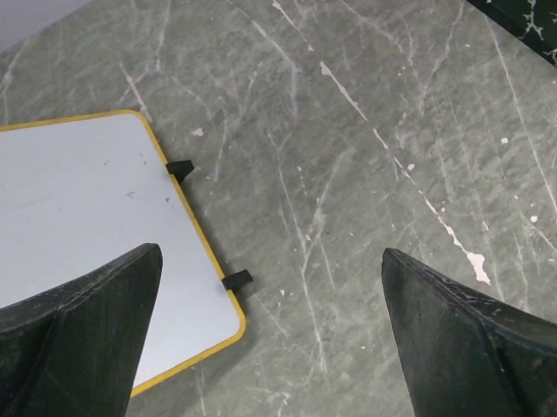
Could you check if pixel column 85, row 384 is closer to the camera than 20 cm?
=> Yes
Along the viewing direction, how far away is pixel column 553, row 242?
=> Maybe 42.7 cm.
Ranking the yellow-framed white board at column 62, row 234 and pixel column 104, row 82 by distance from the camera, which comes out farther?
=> Pixel column 104, row 82 is more distant.
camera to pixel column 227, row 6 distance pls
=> The depth is 53.8 cm.
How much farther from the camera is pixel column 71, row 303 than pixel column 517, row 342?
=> That's about 2.2 cm.
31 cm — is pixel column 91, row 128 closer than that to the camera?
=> No
